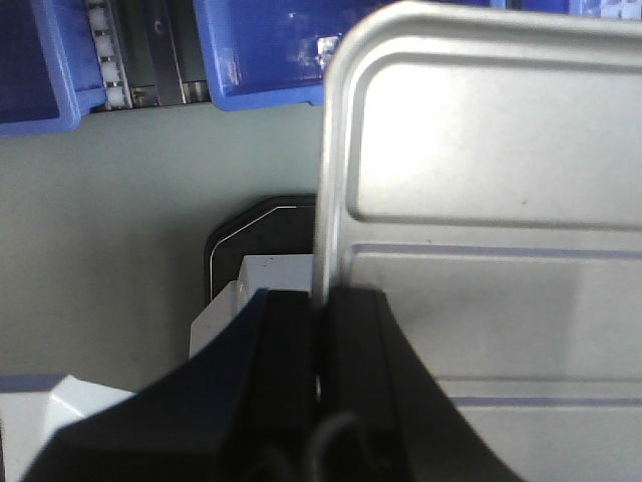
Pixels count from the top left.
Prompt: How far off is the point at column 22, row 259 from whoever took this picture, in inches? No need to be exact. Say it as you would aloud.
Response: forty-three inches

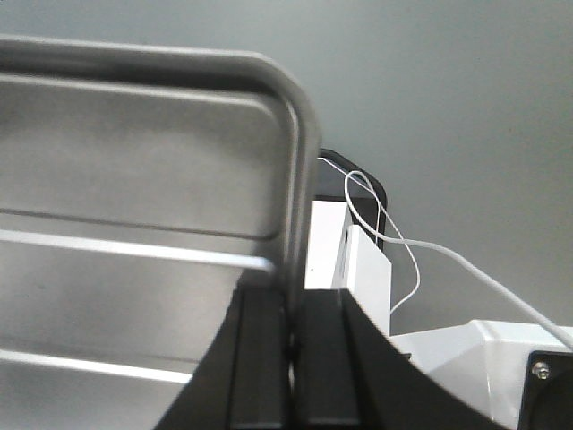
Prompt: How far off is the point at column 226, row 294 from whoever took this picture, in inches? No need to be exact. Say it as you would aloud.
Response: five inches

